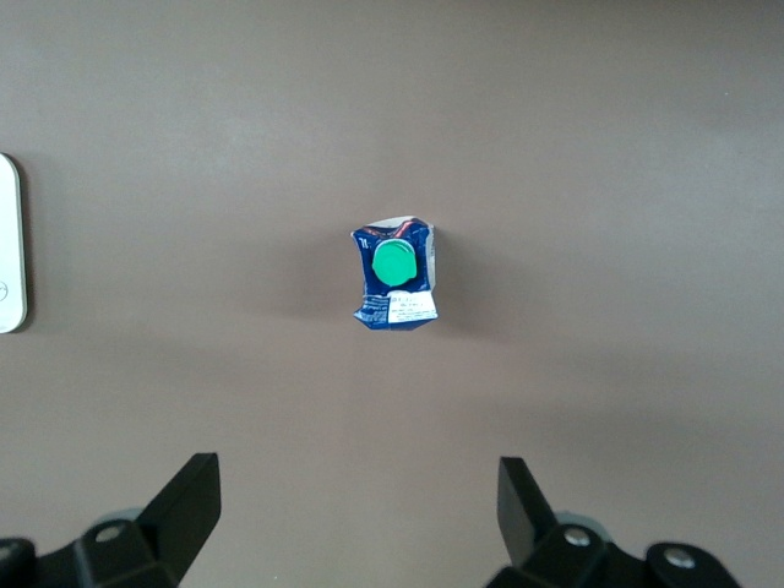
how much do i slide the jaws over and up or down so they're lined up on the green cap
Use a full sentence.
Lining up the fingers on the green cap means moving them 1.3 cm to the right and 6.6 cm up.

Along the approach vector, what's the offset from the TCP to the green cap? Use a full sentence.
The green cap lies ahead of the gripper tips, along the gripper axis, by 18.9 cm.

